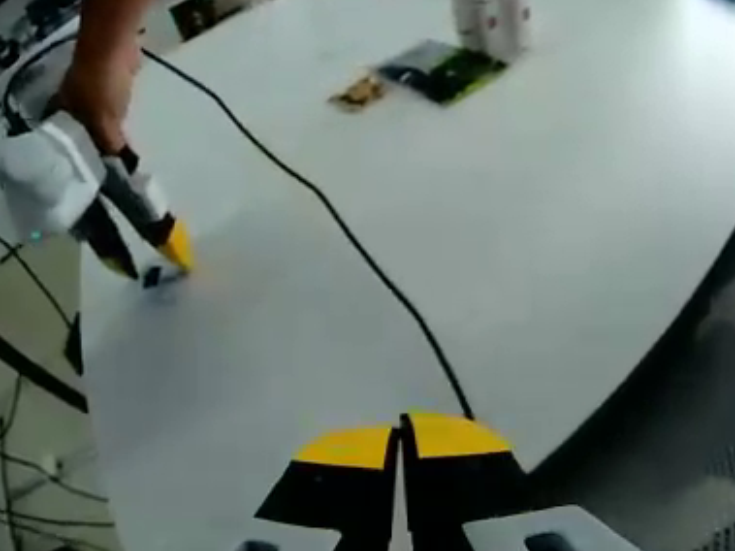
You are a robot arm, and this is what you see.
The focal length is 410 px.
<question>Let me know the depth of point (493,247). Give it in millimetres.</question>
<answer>Somewhere near 286 millimetres.</answer>
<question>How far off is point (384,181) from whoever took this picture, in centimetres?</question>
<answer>Point (384,181) sits about 35.5 centimetres away.</answer>
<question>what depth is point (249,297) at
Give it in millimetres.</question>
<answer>Around 317 millimetres.</answer>
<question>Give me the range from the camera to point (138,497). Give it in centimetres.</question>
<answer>Somewhere near 23.5 centimetres.</answer>
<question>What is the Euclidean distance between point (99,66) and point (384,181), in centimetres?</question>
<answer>Around 25.5 centimetres, point to point.</answer>
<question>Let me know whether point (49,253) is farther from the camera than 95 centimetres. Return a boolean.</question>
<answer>True</answer>
